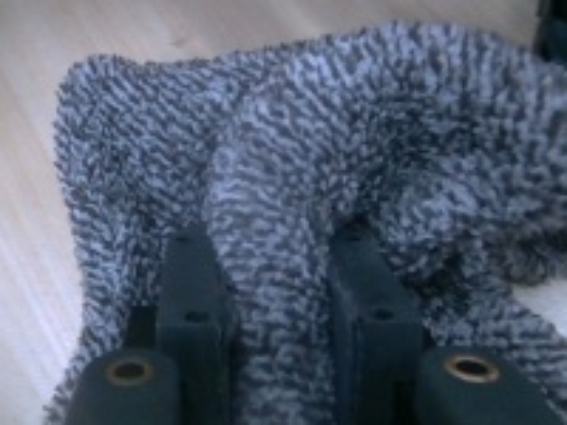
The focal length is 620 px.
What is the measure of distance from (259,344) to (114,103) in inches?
1.99

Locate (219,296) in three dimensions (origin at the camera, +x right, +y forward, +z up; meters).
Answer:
(-0.008, 0.077, -0.011)

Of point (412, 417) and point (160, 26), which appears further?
point (160, 26)

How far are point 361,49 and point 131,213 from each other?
4.3cm

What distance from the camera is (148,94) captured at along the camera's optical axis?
10.4 centimetres

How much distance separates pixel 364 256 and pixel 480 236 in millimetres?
17

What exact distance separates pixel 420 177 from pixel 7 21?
0.127 metres

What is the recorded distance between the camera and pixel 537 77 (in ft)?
0.283

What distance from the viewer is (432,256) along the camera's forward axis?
0.300ft

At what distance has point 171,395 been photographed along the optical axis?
0.202ft

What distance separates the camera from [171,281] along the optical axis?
0.079 m

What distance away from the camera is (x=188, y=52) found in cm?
14.7

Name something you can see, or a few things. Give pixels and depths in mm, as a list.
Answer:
- grey speckled cloth (401, 154): 92 mm

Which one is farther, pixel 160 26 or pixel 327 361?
pixel 160 26

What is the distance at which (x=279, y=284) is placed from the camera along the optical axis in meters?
0.083

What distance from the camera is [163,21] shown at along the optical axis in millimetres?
151

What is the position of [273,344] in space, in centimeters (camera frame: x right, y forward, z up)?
(-0.2, 8.1, -1.7)

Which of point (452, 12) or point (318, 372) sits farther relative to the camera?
point (452, 12)
